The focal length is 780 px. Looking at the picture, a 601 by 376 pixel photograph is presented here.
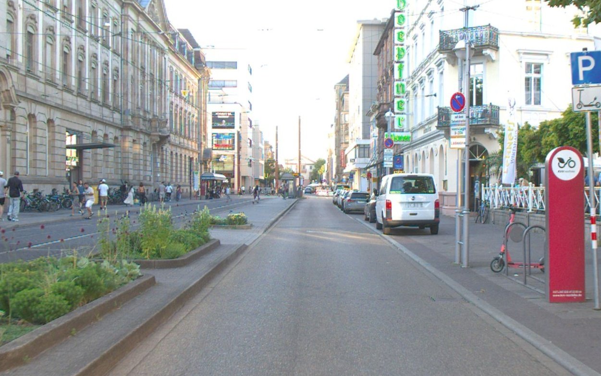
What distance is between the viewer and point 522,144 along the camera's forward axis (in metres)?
31.4

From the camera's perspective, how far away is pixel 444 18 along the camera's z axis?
44240mm

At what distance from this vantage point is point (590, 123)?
21.6m

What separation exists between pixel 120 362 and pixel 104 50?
59673 mm

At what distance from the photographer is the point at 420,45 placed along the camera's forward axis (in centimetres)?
5246

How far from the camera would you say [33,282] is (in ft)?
26.0

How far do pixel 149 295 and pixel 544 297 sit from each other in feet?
17.6

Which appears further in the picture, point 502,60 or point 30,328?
point 502,60

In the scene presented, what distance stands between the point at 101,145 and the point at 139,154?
15.5 metres

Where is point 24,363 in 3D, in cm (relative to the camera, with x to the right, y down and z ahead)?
(-206, 125, 590)

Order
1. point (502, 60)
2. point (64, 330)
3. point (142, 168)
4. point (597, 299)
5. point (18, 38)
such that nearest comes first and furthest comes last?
point (64, 330)
point (597, 299)
point (502, 60)
point (18, 38)
point (142, 168)

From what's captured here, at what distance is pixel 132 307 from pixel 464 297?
199 inches

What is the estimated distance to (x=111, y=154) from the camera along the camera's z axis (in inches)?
2574

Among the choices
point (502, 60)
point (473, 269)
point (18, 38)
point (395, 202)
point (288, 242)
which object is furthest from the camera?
point (18, 38)

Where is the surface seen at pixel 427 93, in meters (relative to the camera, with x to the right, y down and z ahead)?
(8.17, -5.80, 49.63)

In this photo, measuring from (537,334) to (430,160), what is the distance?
133ft

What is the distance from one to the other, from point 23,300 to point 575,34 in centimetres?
3875

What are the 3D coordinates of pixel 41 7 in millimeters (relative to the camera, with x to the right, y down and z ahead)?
(-16028, -10661, 48716)

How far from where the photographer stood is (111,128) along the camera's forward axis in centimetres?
6537

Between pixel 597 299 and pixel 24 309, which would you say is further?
pixel 597 299

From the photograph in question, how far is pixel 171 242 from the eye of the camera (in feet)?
49.1

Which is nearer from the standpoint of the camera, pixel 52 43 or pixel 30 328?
pixel 30 328

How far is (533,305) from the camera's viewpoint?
1007 centimetres
